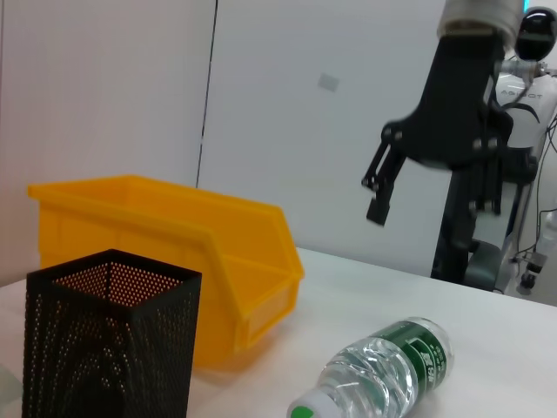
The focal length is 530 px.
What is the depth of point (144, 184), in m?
0.563
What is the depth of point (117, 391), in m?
0.277
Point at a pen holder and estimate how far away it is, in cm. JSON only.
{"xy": [110, 315], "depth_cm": 27.2}
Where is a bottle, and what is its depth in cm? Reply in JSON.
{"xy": [381, 374], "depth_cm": 36.4}
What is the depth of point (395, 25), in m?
0.762
